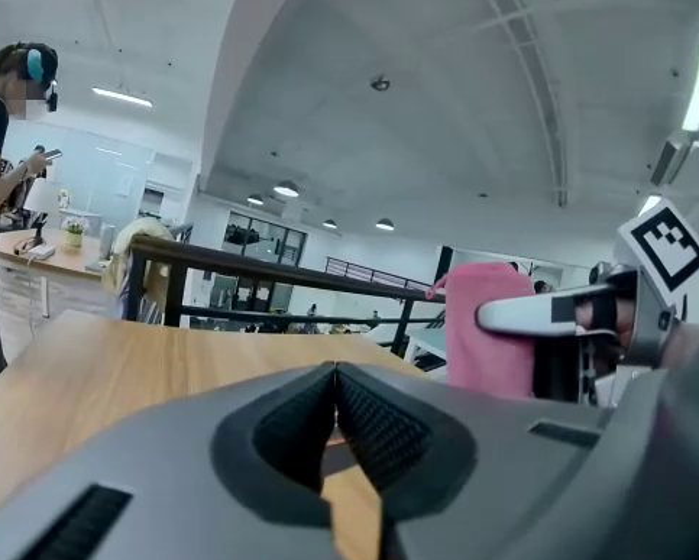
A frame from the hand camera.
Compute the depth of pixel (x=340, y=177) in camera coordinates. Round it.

The depth is 5.17 m.

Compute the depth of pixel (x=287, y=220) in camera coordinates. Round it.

The depth is 6.70 m.

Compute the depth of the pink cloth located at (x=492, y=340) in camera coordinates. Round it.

The depth is 0.16 m.

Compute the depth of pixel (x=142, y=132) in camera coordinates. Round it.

The depth is 2.66 m.

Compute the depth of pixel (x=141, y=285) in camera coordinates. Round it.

The depth is 0.57 m.

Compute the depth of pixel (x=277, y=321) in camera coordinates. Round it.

The depth is 0.94 m.

